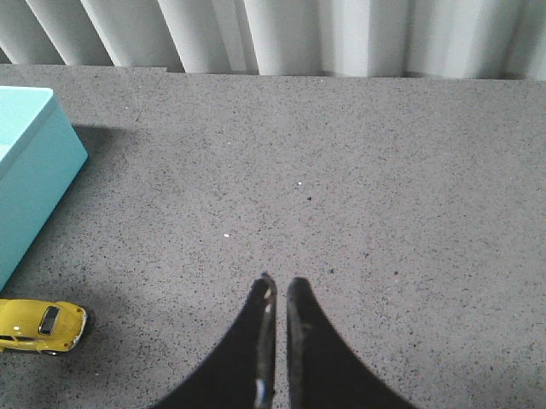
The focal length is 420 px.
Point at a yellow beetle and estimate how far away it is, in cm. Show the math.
Location: (44, 327)
Opposite edges: (40, 352), (44, 302)
Size in the image = sqrt((44 - 40)**2 + (352 - 302)**2) = 50 px
True size ~ 4.4 cm
Distance = focal length * true size / size in the image = 420 * 4.4 / 50 = 37.0 cm
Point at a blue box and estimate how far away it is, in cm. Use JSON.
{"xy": [43, 152], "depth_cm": 47.1}
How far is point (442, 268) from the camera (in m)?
0.390
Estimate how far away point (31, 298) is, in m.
0.437
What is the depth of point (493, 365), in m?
0.334
